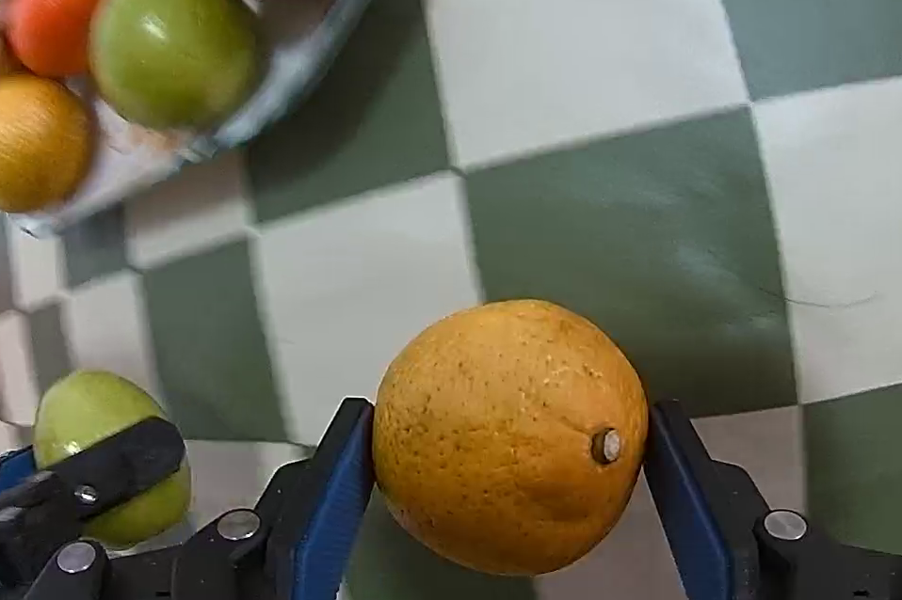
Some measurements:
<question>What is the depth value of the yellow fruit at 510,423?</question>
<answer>Its depth is about 8.1 cm.</answer>
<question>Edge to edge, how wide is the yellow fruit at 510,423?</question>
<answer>Around 4.5 cm across.</answer>
